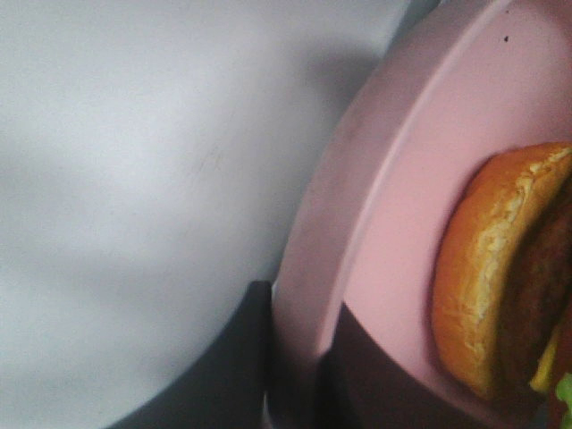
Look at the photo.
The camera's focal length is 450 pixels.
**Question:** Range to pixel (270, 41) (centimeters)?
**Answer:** 19.4

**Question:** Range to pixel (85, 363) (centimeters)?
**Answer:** 19.1

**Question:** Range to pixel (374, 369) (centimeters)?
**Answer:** 7.7

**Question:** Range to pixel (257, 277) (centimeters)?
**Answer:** 23.1

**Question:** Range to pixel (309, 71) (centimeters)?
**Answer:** 21.0

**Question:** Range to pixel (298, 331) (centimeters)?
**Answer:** 8.5

